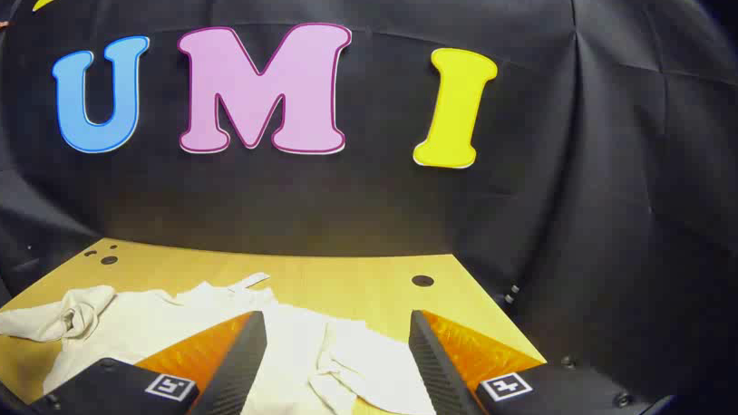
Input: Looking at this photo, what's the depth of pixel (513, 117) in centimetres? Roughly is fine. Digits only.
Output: 65
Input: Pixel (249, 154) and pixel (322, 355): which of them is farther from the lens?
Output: pixel (249, 154)
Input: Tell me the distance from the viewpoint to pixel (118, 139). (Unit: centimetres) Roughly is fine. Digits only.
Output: 48
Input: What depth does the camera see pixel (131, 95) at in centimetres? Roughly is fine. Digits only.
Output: 44
